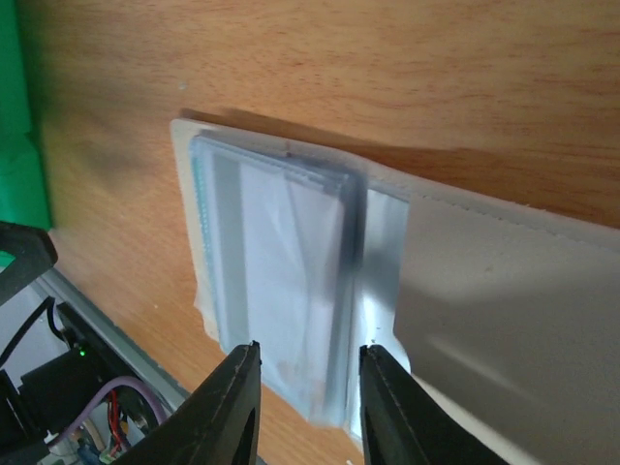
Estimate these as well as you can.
- camera range to pixel column 281, row 432: 0.19 m
- depth at pixel column 167, row 19: 0.13 m
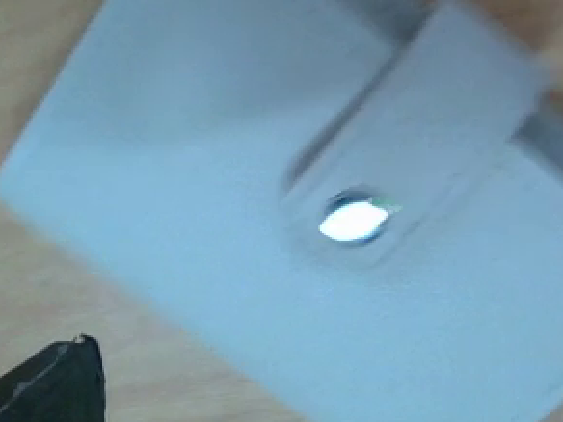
- camera range to pixel column 263, row 139: 0.12 m
- depth at pixel column 228, row 263: 0.14 m
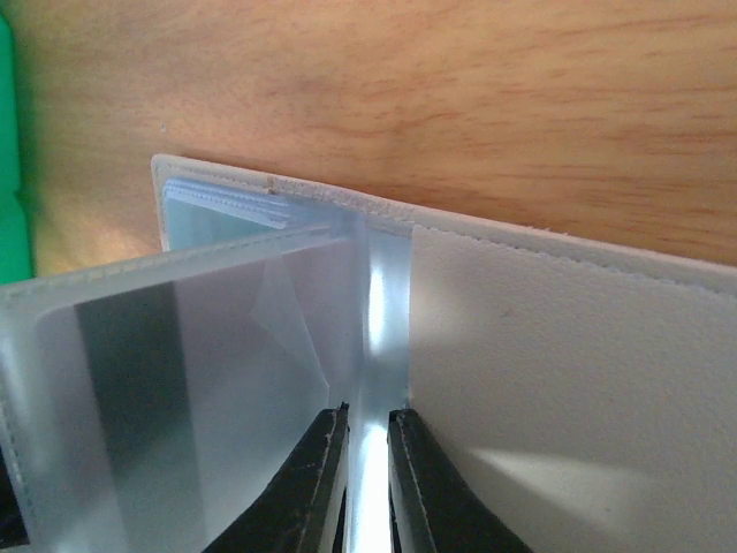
- camera range to pixel column 45, row 490: 0.06 m
- depth at pixel column 289, row 399: 0.09 m
